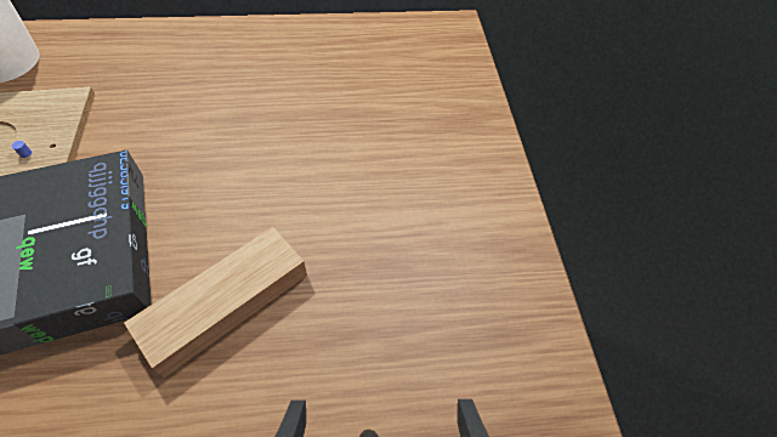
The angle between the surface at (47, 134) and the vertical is 90 degrees.
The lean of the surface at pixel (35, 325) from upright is 1 degree.
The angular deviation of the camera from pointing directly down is 35 degrees.
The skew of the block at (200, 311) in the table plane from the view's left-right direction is 42 degrees.
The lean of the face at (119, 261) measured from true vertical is 90 degrees.
